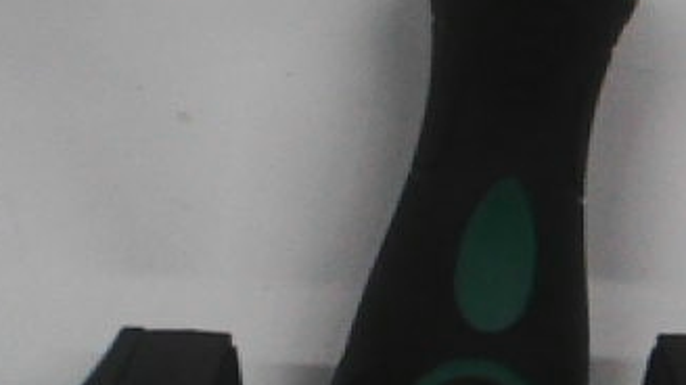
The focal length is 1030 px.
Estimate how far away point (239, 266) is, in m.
0.134
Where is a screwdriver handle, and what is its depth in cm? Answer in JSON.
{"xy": [461, 381], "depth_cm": 11.5}
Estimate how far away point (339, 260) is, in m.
0.135
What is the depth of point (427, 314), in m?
0.116
